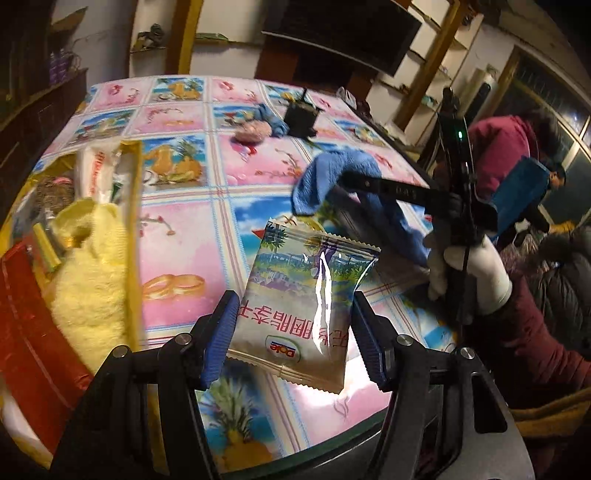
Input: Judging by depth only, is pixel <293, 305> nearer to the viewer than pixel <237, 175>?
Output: yes
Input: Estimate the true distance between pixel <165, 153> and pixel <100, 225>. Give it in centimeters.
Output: 19.3
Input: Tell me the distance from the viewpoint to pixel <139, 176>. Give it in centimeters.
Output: 16.6
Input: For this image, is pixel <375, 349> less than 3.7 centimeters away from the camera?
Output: no
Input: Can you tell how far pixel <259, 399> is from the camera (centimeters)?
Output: 12.8
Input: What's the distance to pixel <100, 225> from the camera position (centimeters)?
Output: 10.5
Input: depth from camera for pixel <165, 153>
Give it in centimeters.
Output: 25.7
